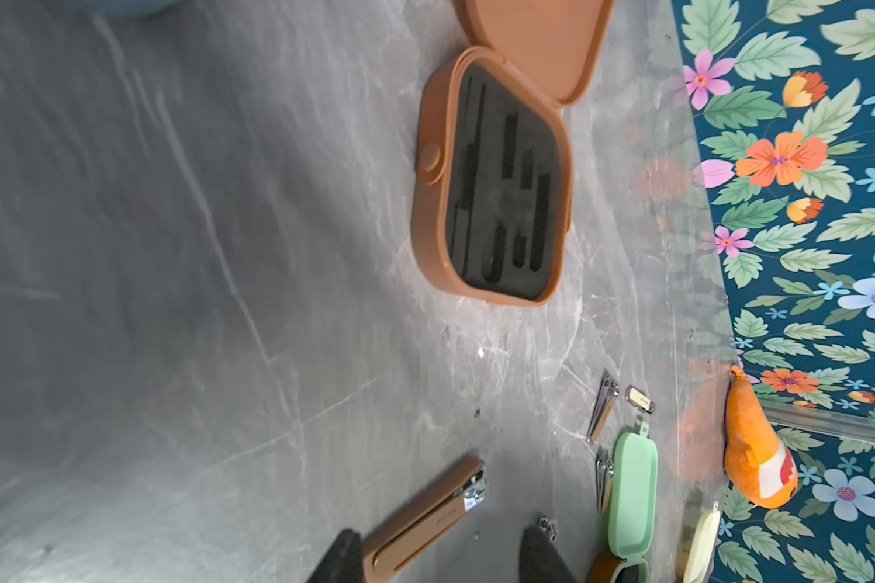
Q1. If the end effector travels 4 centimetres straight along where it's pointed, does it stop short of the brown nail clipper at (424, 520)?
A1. Yes.

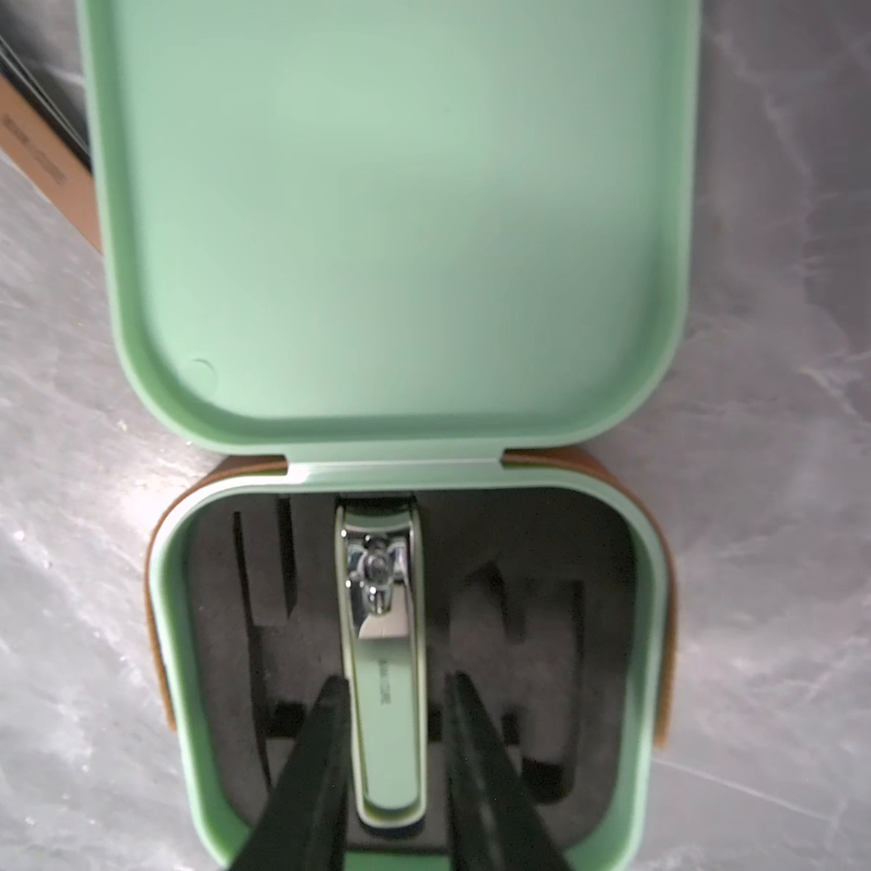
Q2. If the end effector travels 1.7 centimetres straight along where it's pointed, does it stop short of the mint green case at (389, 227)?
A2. Yes.

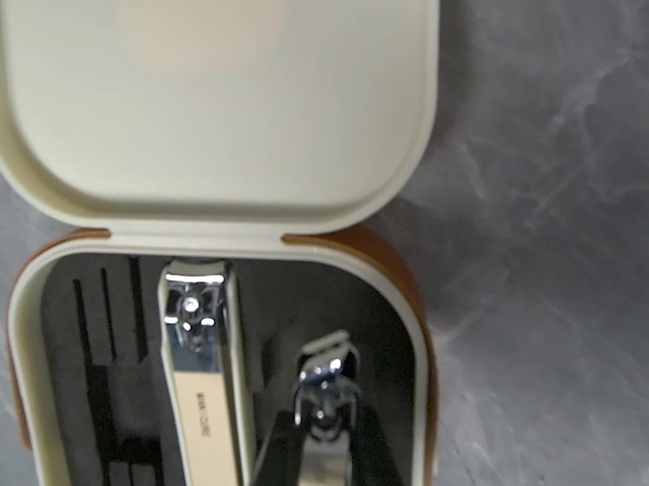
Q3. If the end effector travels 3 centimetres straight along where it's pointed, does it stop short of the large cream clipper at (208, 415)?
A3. No.

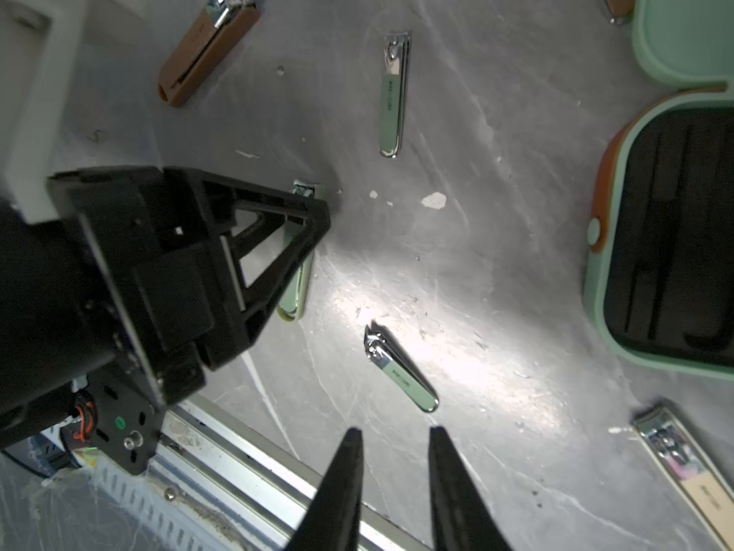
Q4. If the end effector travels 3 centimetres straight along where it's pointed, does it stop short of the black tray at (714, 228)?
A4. Yes.

